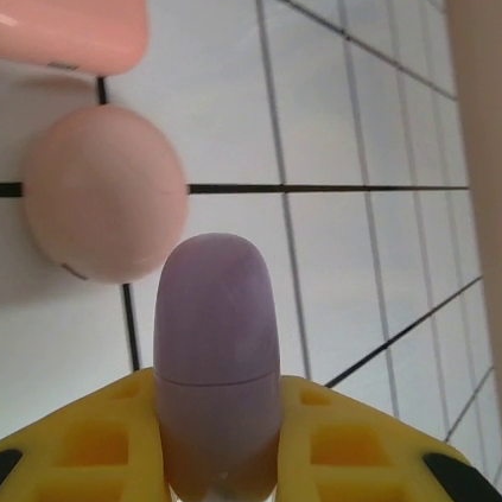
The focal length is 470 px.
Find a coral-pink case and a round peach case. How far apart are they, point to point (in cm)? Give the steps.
Coral-pink case: pixel (35, 2), depth ~ 11.2 cm
Round peach case: pixel (106, 191), depth ~ 12.1 cm
Offset across the image ~ 4.7 cm
Depth offset = 12.1 - 11.2 = 0.9 cm
Total distance = sqrt(offset across the image**2 + depth offset**2) = sqrt(4.7**2 + 0.9**2) = 4.8 cm
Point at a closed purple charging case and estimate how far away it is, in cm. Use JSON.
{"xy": [218, 311], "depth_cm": 6.9}
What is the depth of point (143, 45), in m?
0.140
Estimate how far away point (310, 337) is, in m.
0.227
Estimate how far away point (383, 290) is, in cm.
30.4
